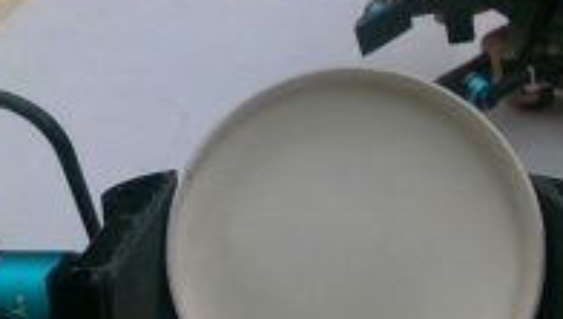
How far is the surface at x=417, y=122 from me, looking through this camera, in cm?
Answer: 9 cm
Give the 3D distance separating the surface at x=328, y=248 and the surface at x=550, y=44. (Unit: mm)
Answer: 289 mm
